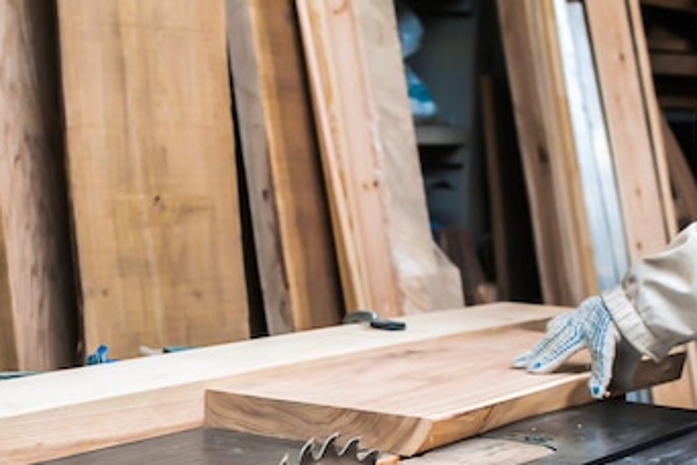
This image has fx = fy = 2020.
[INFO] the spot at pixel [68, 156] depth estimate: 339.3 cm
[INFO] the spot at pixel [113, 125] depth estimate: 344.6 cm
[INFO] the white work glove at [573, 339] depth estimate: 280.8 cm
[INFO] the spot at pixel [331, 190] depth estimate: 379.3 cm
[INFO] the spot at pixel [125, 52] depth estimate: 346.6 cm
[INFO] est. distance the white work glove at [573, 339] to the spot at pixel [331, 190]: 108.7 cm
